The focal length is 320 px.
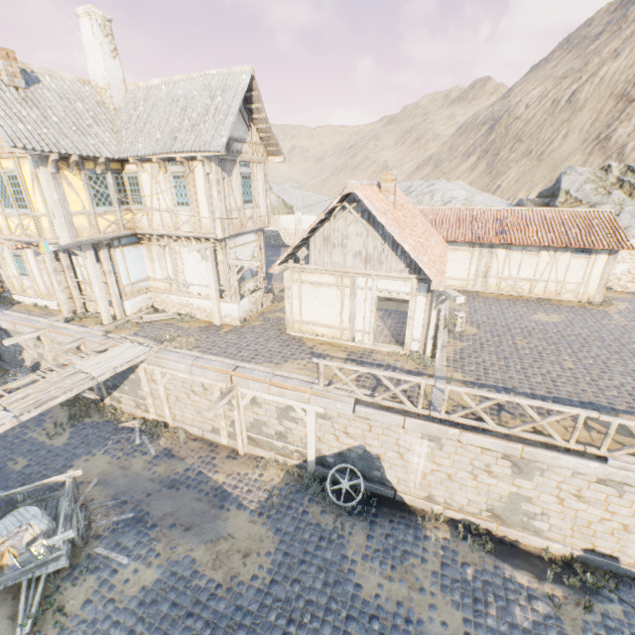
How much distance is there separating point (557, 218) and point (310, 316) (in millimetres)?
15512

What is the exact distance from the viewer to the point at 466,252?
60.3 feet

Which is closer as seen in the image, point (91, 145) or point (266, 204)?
point (91, 145)

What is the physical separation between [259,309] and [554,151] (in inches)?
2054

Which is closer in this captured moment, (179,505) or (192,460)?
(179,505)

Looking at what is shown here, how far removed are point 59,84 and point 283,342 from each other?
13.2 metres

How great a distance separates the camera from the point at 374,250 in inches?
432

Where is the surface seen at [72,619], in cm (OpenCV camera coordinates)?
(-569, 703, 738)

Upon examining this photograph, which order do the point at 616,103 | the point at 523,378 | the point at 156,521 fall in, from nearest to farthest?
the point at 156,521 → the point at 523,378 → the point at 616,103

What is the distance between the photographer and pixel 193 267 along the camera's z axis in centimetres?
1456

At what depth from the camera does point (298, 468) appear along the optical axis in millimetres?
10953

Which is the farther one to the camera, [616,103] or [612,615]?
[616,103]

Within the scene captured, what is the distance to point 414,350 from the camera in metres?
11.9

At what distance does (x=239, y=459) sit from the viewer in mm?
11617

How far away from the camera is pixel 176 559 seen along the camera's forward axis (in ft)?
28.1

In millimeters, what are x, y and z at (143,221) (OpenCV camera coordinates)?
(-7627, -4194, 13906)

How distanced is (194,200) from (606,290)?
2318 centimetres

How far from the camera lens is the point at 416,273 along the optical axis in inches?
423

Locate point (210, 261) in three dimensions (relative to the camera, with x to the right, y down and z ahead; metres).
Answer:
(-4.53, -2.38, 13.49)

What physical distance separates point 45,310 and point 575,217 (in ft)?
95.2

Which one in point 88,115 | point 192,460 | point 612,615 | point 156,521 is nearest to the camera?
point 612,615

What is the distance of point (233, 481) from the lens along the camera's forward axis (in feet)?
35.3

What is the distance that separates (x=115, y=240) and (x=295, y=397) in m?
10.9
